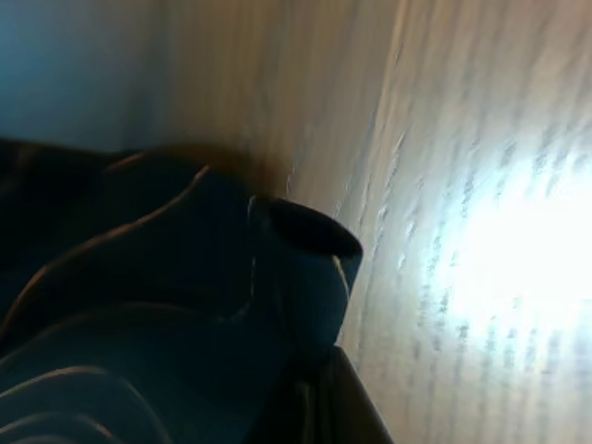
<question>What's the depth to point (72, 83) in cm? Return JSON.</question>
<answer>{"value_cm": 11.3}</answer>
<question>Guess how far point (66, 279) is from the lens. Measure in cm. Return JSON.</question>
<answer>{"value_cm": 12.5}</answer>
<question>What's the depth to point (2, 281) in cm? Return JSON.</question>
<answer>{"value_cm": 12.7}</answer>
<question>Could you estimate how far point (435, 119) is from the camera in cm? Return JSON.</question>
<answer>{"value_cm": 11.4}</answer>
